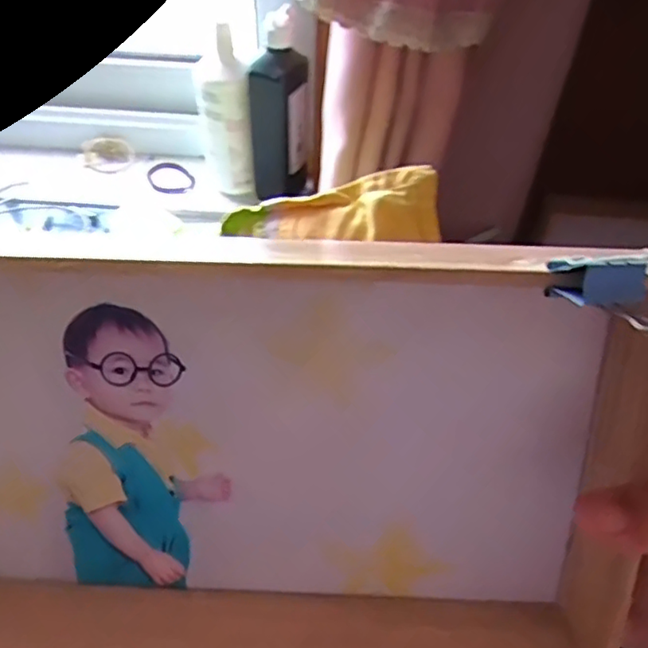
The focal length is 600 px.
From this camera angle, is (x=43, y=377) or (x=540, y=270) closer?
(x=540, y=270)

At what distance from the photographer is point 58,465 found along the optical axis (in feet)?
0.812

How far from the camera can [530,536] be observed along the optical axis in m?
0.251

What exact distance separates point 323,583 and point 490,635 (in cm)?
7.2

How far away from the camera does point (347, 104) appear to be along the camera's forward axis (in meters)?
0.492

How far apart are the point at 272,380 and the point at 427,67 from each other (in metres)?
0.333

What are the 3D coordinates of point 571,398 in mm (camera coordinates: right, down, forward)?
(92, 28, 223)

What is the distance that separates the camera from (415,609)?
0.257 meters

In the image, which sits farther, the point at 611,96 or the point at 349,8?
the point at 611,96

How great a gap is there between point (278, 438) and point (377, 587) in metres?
0.080

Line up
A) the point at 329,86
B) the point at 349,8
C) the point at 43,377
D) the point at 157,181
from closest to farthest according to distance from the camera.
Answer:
the point at 43,377 < the point at 349,8 < the point at 329,86 < the point at 157,181

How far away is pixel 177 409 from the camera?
0.779 feet

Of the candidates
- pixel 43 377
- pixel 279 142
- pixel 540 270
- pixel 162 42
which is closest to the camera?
pixel 540 270

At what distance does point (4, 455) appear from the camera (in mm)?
247

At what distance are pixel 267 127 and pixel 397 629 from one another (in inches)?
21.08

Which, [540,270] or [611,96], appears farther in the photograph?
[611,96]

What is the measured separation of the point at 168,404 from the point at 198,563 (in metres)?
0.076

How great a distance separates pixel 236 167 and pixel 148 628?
0.560 metres

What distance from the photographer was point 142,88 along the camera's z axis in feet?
3.458

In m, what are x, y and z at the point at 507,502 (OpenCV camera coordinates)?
(0.075, 0.073, 0.246)

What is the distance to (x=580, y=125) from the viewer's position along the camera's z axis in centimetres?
80.3

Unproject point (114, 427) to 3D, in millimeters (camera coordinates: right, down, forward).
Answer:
(-84, 41, 241)

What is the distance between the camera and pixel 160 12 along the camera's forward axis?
1.343m
